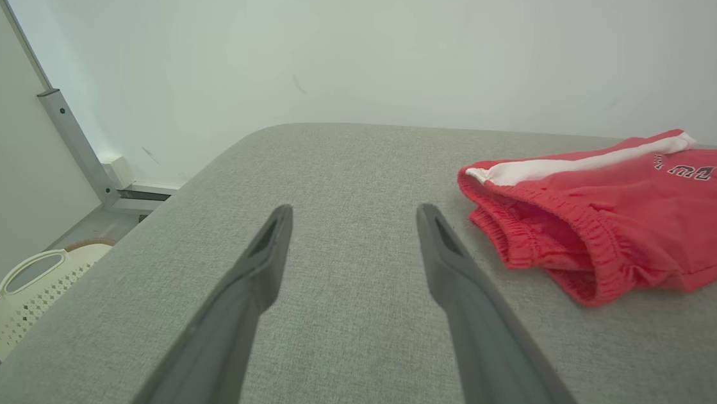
The point at (x=353, y=134) is how far from the camera?
17.2 inches
Distance of the point at (x=352, y=317) from the lens?
8.0 inches
Can you tell me whether the point at (x=517, y=242) or the point at (x=22, y=126) is closer to the camera?
the point at (x=517, y=242)
Depth of the point at (x=194, y=383) from the viewer?
2.1 inches
Depth estimate for the point at (x=546, y=233), please.
7.8 inches
how far away is the point at (x=669, y=141) from the camera in this shot
12.9 inches
Work out how far the point at (x=669, y=141) is from the point at (x=517, y=242).
11.2 inches
